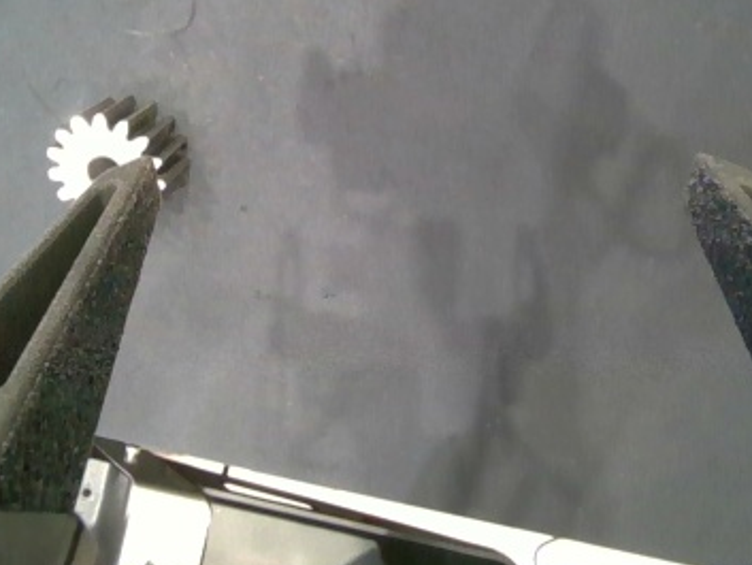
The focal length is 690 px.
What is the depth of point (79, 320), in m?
0.091
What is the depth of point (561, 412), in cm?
34.0
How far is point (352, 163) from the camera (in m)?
0.301
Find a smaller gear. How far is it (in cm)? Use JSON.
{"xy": [120, 133], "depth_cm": 27.6}
